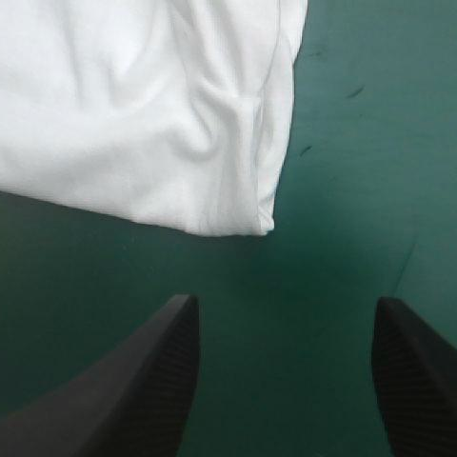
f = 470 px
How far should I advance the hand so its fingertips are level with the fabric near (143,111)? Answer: Around 0.091 m
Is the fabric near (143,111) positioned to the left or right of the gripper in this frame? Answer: Left
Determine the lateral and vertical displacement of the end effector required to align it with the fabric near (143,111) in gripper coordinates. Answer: 0.058 m left, then 0.041 m up
